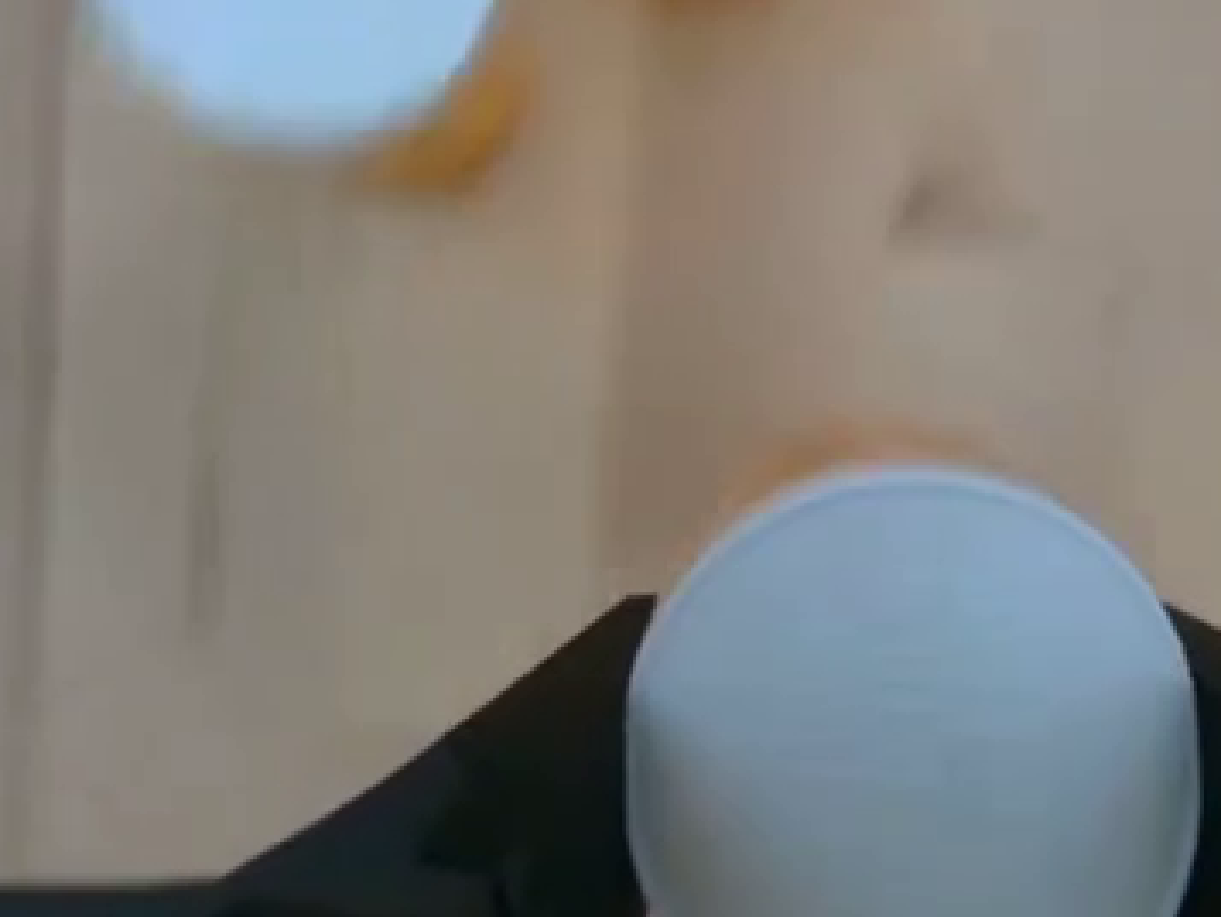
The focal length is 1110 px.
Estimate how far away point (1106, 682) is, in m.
0.085
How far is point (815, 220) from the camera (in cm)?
19.6
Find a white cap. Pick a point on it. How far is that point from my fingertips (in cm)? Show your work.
Where the fingertips would meet: at (877, 665), depth ≈ 10.9 cm
White cap: at (914, 716), depth ≈ 8.5 cm
Forward = object depth - fingertip depth = 8.5 - 10.9 = -2.4 cm
Right of the fingertips ≈ 0.1 cm
Down from the fingertips ≈ 0.0 cm
Distance = √(forward² + right² + down²) = √((-2.4)² + 0.1² + 0.0²) = 2.4 cm
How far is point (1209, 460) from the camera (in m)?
0.210
